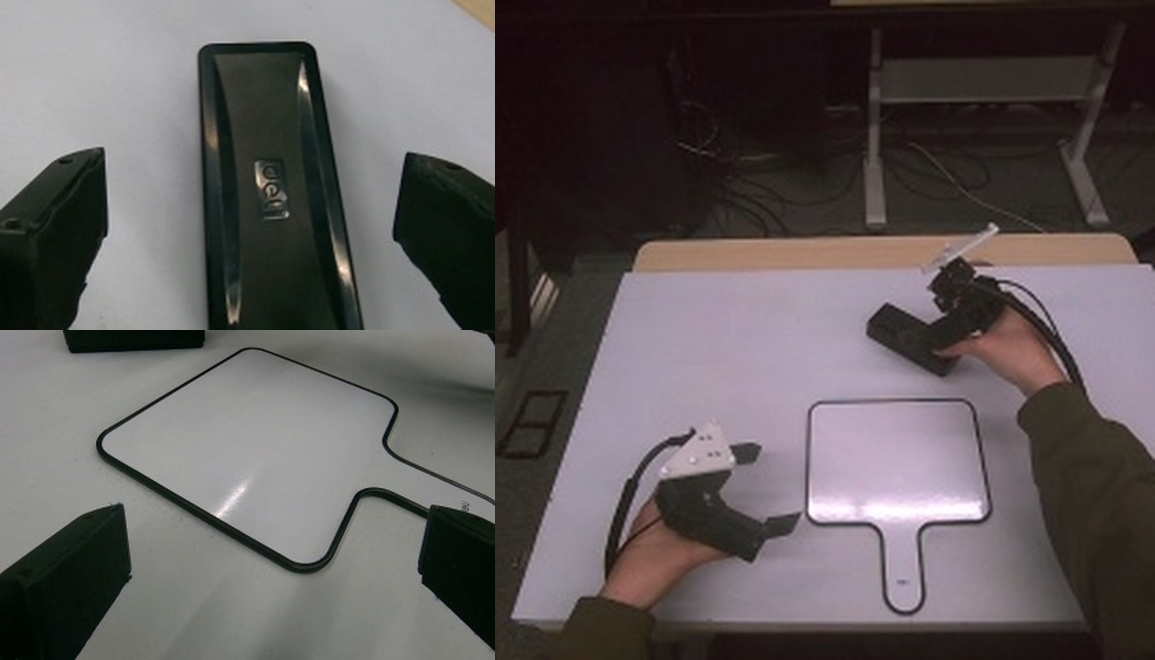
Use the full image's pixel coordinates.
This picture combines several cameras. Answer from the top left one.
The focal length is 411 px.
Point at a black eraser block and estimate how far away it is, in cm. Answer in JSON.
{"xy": [277, 208], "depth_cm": 13.9}
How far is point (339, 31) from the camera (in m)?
0.20
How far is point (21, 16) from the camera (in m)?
0.20
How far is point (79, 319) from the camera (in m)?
0.15
